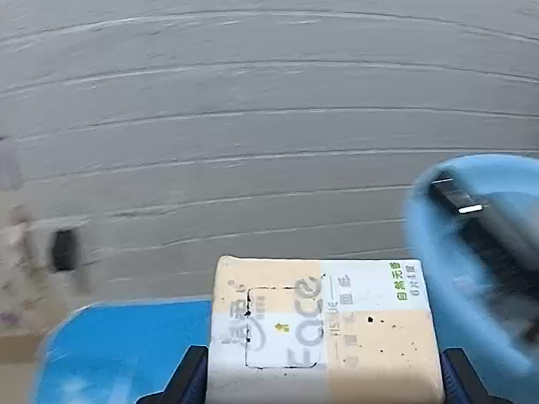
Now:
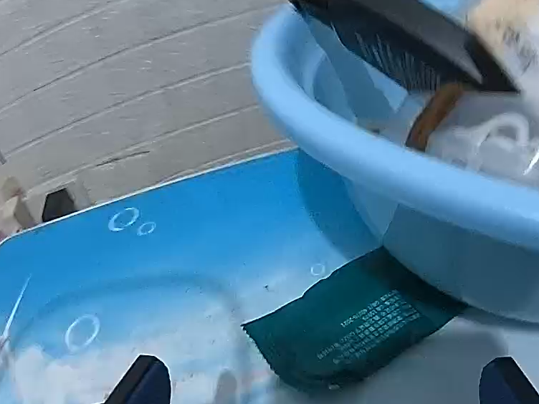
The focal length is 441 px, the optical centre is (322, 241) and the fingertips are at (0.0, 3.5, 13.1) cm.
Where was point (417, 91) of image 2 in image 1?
[512, 289]
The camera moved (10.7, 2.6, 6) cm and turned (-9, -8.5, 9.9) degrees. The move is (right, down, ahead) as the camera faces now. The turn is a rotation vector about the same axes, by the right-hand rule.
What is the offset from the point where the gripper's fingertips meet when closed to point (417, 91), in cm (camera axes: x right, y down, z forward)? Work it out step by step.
Same point in image 1: (512, 289)
Lens distortion: too large to triangulate
Estimated depth: about 15.7 cm
Right of the camera: about 3.6 cm
Down from the camera: about -5.7 cm
From the fingertips = (right, down, depth) - fingertips = (3.6, -5.7, 15.7) - (0.0, 3.5, 13.1) = (3.6, -9.2, 2.6) cm
Would closing now pinch that exact spot? no
